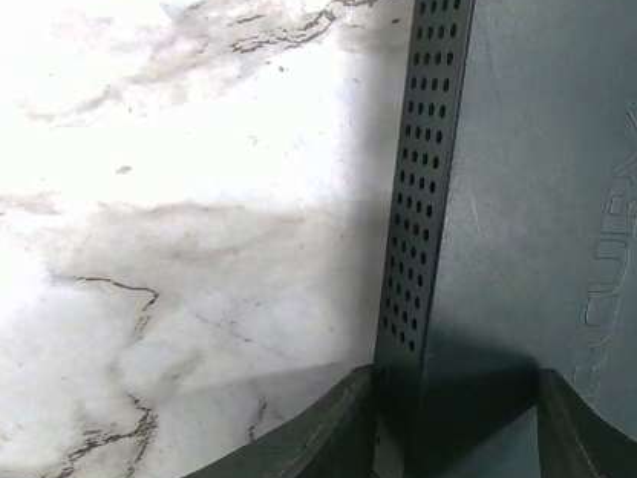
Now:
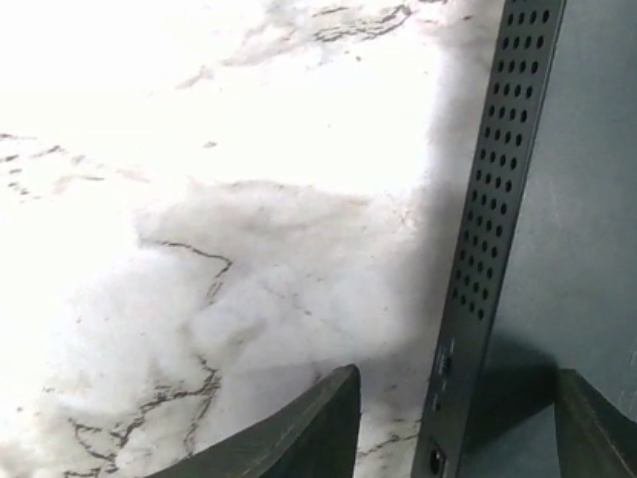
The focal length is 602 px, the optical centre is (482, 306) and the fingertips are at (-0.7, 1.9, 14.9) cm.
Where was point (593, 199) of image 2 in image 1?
[519, 218]
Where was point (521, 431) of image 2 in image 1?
[468, 454]
